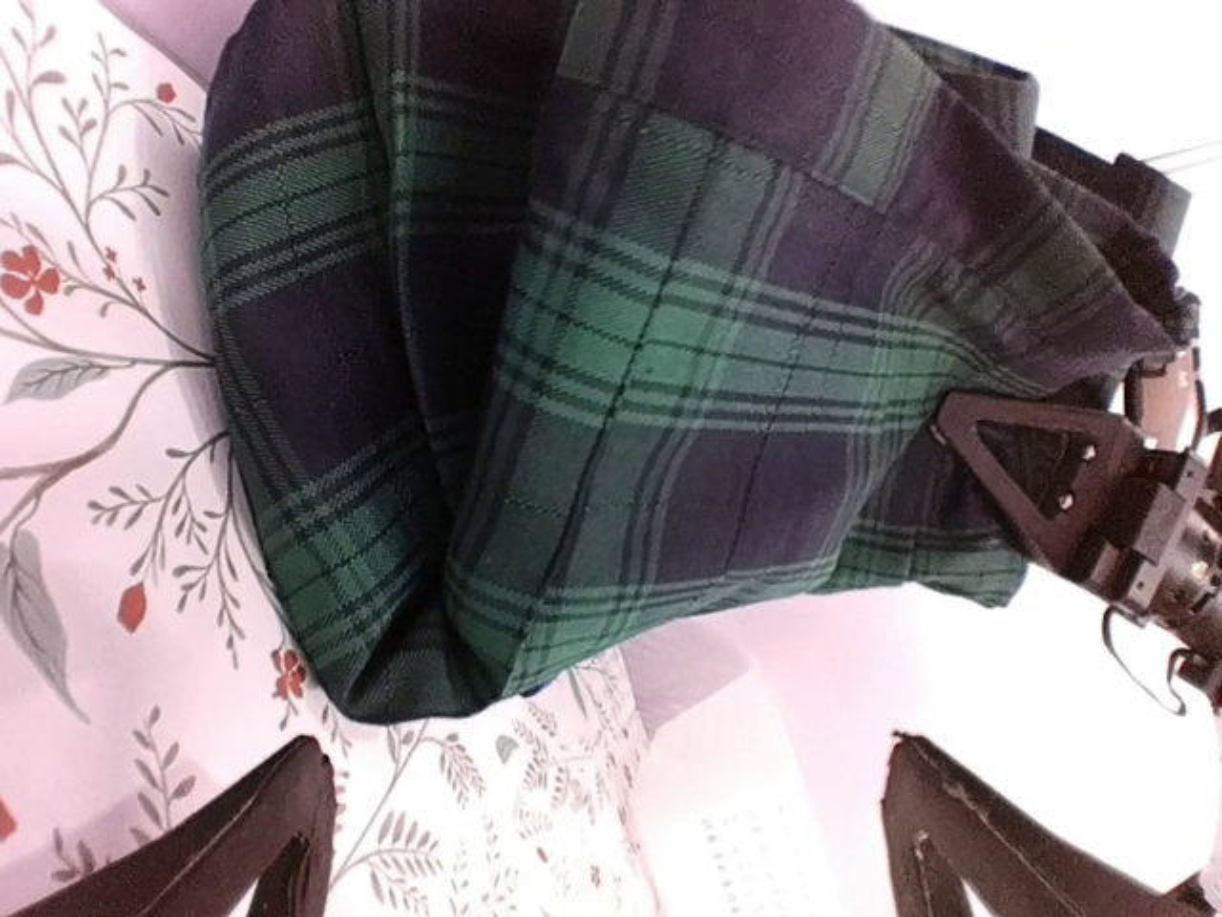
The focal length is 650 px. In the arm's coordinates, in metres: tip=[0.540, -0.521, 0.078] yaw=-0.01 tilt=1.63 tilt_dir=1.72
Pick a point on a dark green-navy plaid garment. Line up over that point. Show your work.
Dark green-navy plaid garment: at (604, 295)
Going straight down, the gripper lands at: (246, 837)
Offset right in the picture: about -0.065 m (measured in the arm's xy plane; from this camera angle, the point appears right of the landing spot)
Offset up in the picture: about 0.048 m
Picture right, in the arm's axes = (cos(yaw), sin(yaw)) = (cos(-0.01), sin(-0.01)) = (1.000, -0.010)
Picture up, in the arm's axes = (-sin(yaw), cos(yaw)) = (0.010, 1.000)
Move = offset right * picture right + offset up * picture up = -0.065 * (1.000, -0.010) + 0.048 * (0.010, 1.000) = (-0.065, 0.049) m
Target = tip + move = (0.540, -0.521) + (-0.065, 0.049) = (0.475, -0.472) m
Length of the move = sqrt((-0.065)^2 + 0.049^2) = 0.081 m
Already lined up (within 0.02 m)? 0.081 >= 0.02, so no
